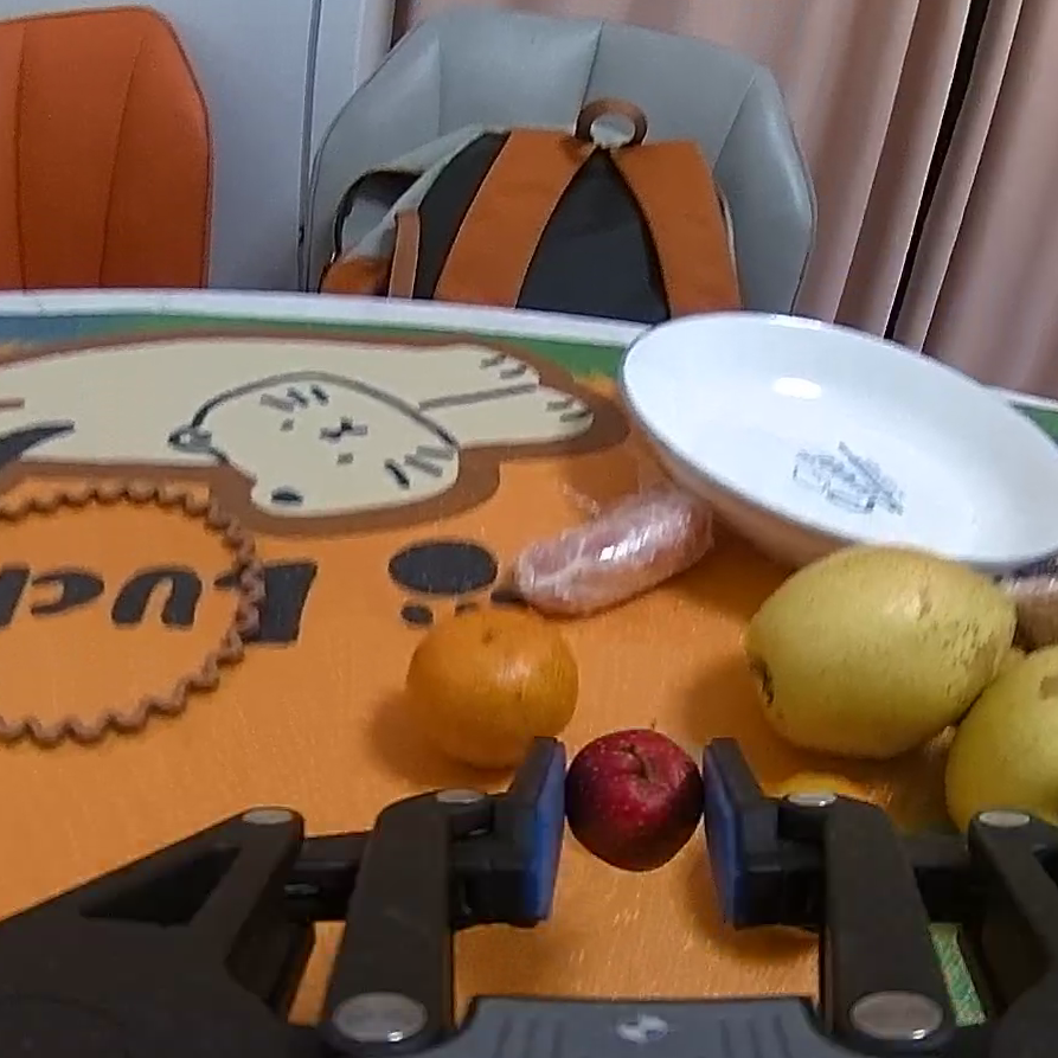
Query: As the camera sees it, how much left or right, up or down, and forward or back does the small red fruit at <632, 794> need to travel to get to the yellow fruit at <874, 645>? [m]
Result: right 0.062 m; up 0.011 m; forward 0.096 m
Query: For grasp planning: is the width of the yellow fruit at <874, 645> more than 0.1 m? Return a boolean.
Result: false
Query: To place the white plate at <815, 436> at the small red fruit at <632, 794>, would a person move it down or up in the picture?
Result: down
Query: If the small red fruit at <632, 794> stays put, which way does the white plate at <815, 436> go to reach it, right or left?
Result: left
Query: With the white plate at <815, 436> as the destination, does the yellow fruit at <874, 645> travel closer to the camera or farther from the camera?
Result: farther
